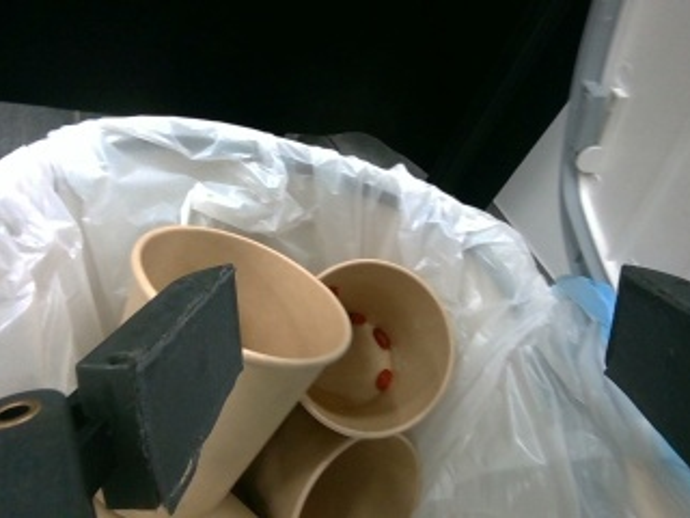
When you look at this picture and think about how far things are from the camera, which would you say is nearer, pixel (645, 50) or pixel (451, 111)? pixel (645, 50)
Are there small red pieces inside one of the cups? Yes, a few small red pieces are inside one of the cups.
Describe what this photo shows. The photo looks down into a bin lined with a translucent white plastic bag, with several tan cups inside. One of the cups holds a few small red pieces. Dark gripper fingers reach in from the left and right edges.
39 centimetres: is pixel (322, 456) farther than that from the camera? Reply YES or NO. NO
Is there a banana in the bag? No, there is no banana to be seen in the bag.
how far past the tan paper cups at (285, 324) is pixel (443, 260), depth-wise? 2.9 centimetres
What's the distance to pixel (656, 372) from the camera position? 7.8 centimetres
